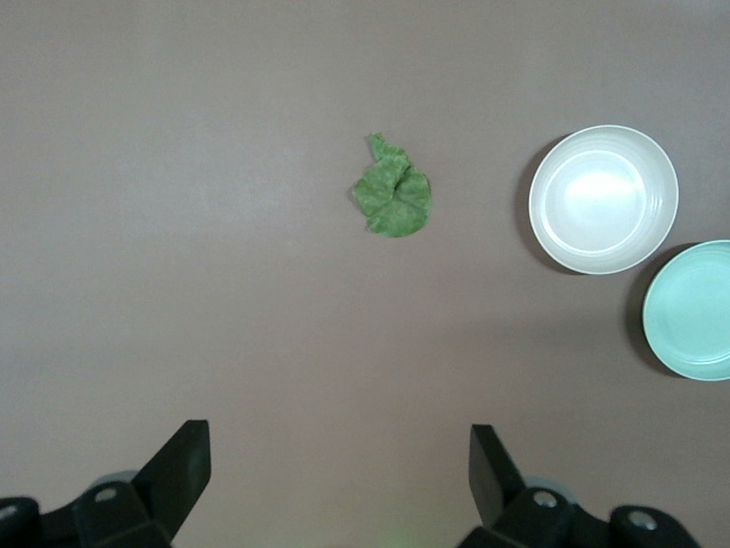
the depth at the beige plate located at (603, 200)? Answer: The depth is 60.8 centimeters.
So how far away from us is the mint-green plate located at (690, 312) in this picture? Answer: About 62.5 centimeters from the camera.
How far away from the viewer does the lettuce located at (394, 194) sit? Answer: 61.6 centimeters or so.
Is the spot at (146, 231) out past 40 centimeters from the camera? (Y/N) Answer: Y
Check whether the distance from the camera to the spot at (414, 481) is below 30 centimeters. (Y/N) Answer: N
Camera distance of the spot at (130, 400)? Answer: Looks like 67.0 centimeters.
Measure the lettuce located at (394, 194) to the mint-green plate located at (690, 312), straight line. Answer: Somewhere around 45.5 centimeters.
